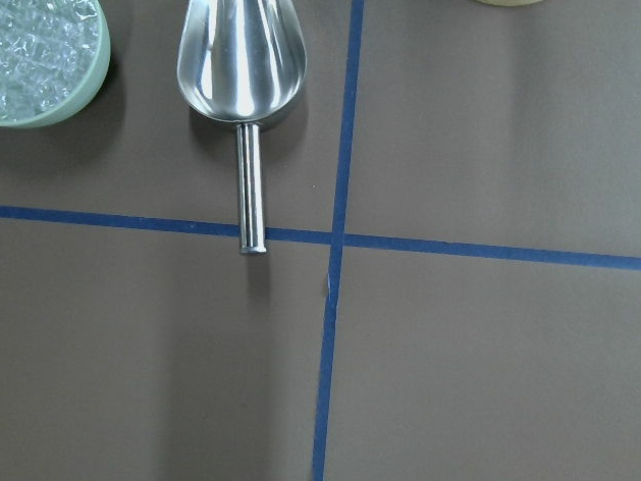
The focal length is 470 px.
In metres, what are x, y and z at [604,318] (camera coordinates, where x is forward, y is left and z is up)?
(0.370, -0.224, -0.061)

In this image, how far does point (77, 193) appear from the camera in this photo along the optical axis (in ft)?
1.267

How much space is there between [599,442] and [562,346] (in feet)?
0.258

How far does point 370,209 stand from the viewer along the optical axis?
0.380 m

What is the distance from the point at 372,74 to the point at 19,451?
1.365 feet

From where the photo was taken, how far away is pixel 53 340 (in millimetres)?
380

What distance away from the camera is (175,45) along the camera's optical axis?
0.391 meters

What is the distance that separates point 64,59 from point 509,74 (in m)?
0.347

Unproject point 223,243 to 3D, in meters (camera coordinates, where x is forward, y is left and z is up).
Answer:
(0.381, 0.078, -0.002)

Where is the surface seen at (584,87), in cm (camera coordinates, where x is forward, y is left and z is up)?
(38.2, -21.5, 12.5)

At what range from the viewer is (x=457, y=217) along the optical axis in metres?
0.378

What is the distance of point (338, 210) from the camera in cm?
38.0

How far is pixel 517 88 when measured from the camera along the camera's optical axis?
15.07 inches

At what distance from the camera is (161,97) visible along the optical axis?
15.32 inches

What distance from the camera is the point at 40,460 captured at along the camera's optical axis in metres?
0.374

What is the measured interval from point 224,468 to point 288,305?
13.7cm

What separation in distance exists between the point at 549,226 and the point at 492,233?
46mm
